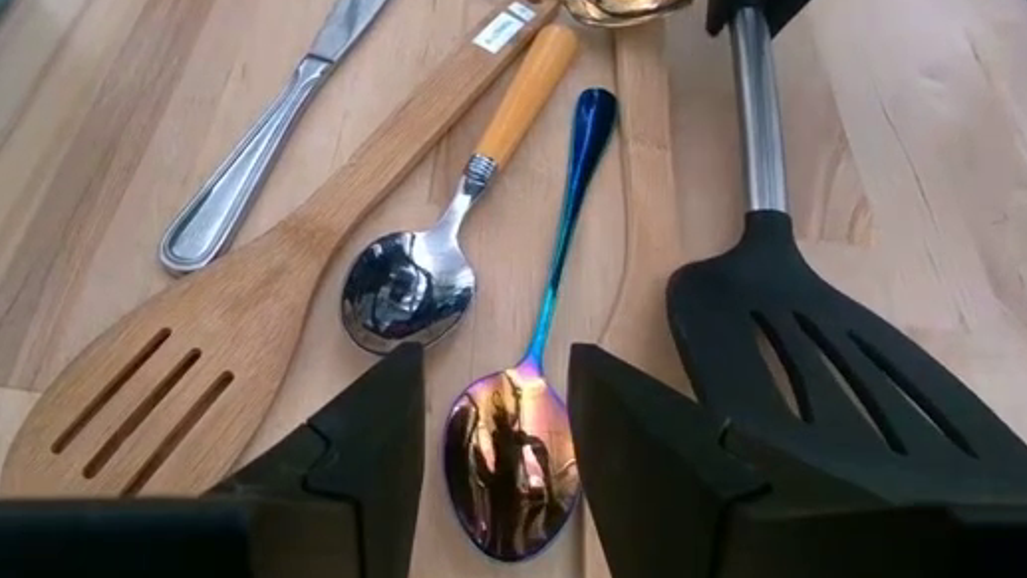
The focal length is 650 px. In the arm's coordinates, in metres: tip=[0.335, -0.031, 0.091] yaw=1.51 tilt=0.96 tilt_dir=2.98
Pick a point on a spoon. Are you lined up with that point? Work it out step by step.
Spoon: at (511, 459)
Where the gripper would land, going straight down: (434, 513)
Gap right in the picture ≈ 0.019 m
Gap up in the picture ≈ 0.010 m
Picture right, in the arm's axes = (cos(yaw), sin(yaw)) = (cos(1.51), sin(1.51)) = (0.061, 0.998)
Picture up, in the arm's axes = (-sin(yaw), cos(yaw)) = (-0.998, 0.061)
Move = gap right · picture right + gap up · picture up = 0.019 · (0.061, 0.998) + 0.010 · (-0.998, 0.061) = (-0.009, 0.020) m
New position = tip + move = (0.335, -0.031) + (-0.009, 0.020) = (0.326, -0.011) m
Length of the move = √((-0.009)² + 0.020²) = 0.022 m
Lined up (within 0.02 m)? 0.022 ≥ 0.02, so no
